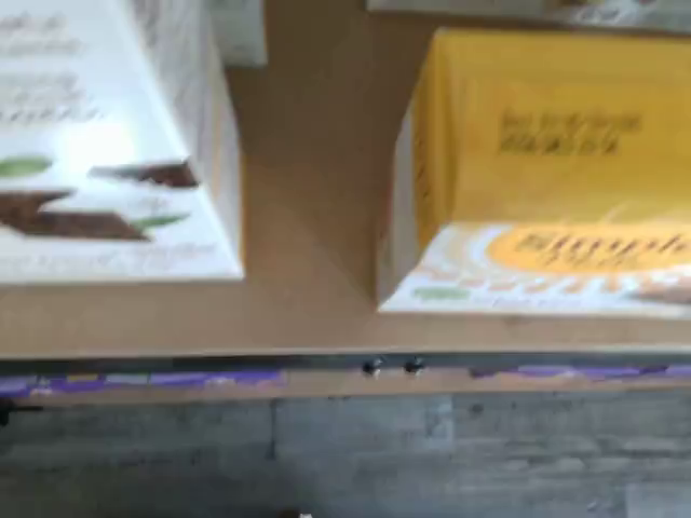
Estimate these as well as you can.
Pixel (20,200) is 109 mm above the shelf.
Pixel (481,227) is 129 mm above the shelf.
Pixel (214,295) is 0 mm above the shelf.
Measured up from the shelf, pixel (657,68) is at 138 mm.
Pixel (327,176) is 0 mm above the shelf.
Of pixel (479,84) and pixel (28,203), pixel (28,203) is lower.
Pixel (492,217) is 133 mm above the shelf.
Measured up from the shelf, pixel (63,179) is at 122 mm.
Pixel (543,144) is 137 mm above the shelf.
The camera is 262 mm above the shelf.
